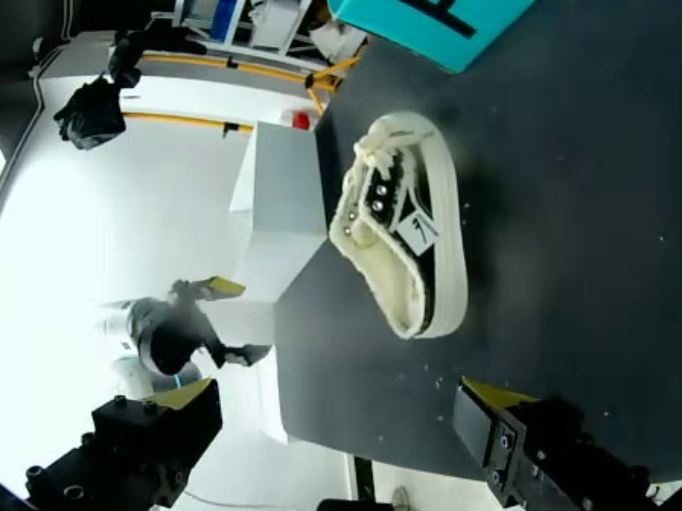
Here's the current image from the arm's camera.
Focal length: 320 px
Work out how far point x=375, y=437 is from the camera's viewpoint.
39.2 centimetres or so.
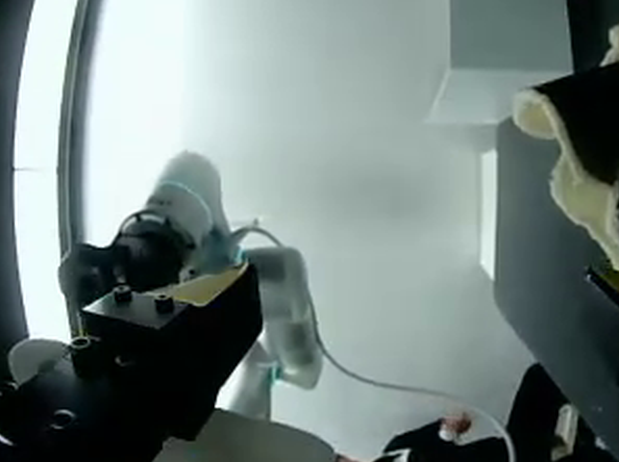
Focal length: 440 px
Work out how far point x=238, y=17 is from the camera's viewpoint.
171.5 centimetres or so.
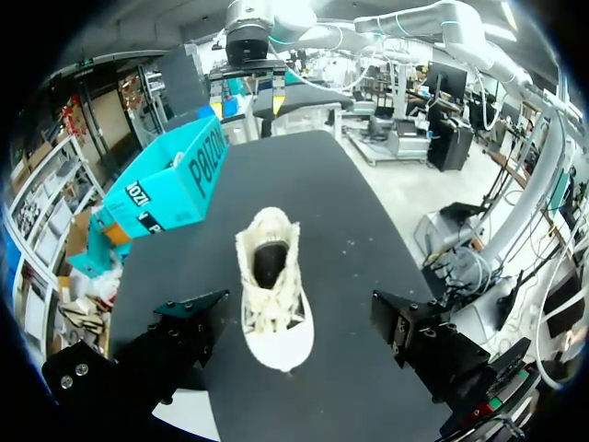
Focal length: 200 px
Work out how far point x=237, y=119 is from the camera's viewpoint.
118.9 centimetres or so.
